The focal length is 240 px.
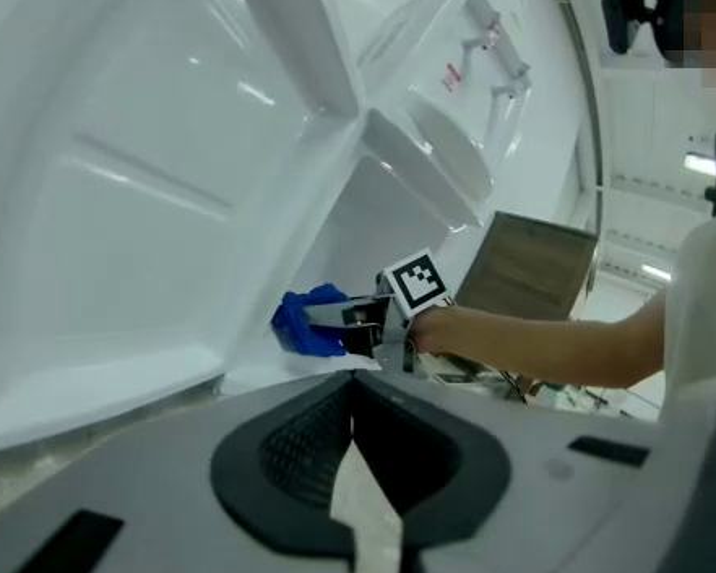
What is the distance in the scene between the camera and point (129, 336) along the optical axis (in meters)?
0.152

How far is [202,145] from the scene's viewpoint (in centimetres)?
13.2

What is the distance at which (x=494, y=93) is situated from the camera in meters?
0.345

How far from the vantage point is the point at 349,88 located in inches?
7.13

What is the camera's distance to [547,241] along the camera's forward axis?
890 millimetres

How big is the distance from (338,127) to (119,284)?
0.242m

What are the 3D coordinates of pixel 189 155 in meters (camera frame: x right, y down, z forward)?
(-0.113, -0.085, 0.127)

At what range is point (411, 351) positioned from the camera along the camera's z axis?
31.9 cm

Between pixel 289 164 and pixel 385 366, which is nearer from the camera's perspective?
pixel 289 164

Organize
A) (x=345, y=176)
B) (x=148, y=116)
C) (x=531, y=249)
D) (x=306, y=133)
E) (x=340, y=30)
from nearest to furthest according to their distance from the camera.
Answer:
1. (x=148, y=116)
2. (x=340, y=30)
3. (x=306, y=133)
4. (x=345, y=176)
5. (x=531, y=249)

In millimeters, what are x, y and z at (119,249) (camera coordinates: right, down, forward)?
(-153, -19, 116)

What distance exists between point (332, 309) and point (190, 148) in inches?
9.26

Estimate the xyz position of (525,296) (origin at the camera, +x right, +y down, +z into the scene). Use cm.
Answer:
(72.7, 5.9, 97.0)

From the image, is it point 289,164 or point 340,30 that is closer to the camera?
point 340,30

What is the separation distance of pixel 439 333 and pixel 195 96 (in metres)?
0.333

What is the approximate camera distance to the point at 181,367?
0.200 m

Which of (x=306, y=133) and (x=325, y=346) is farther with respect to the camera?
(x=325, y=346)

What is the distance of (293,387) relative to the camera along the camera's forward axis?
0.094m

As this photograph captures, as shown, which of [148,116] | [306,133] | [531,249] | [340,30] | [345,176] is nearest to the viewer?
[148,116]

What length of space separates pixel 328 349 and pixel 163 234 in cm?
24.4

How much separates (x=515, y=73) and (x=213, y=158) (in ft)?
1.873

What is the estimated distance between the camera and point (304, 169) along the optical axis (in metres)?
0.226

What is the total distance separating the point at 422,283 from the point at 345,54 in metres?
0.250
